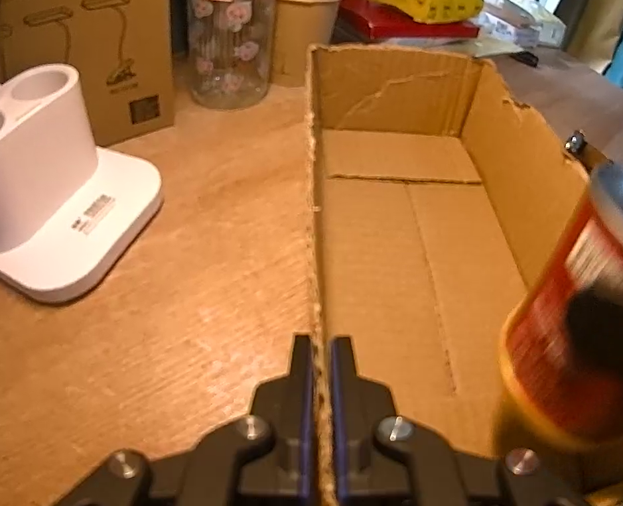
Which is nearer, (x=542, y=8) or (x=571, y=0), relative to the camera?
(x=542, y=8)

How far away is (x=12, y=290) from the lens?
0.548 ft

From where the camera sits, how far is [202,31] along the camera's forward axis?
0.25 m

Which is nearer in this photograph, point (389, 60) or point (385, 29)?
point (389, 60)

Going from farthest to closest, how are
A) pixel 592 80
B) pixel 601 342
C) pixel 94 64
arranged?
pixel 592 80
pixel 94 64
pixel 601 342

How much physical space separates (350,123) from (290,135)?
0.04 m

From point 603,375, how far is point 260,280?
152 millimetres

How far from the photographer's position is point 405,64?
0.24 m

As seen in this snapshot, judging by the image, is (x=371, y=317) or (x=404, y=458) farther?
(x=371, y=317)

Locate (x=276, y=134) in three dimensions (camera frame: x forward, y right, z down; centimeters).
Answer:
(27.7, -2.4, -8.3)

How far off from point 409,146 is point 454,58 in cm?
7.0

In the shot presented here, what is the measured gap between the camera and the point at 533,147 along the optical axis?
19.4 centimetres

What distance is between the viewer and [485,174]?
245 mm

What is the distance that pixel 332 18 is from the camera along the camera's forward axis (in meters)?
0.29

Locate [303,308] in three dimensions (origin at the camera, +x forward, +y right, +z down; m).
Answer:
(0.185, -0.004, 0.025)

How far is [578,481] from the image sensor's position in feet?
0.41

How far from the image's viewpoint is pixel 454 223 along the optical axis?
225mm

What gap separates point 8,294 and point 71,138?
0.291 feet

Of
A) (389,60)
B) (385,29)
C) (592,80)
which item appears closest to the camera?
(389,60)

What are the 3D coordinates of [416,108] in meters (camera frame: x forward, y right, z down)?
(0.264, 0.073, -0.101)

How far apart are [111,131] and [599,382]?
290 mm

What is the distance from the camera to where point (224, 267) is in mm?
196

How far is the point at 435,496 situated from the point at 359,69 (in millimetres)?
247
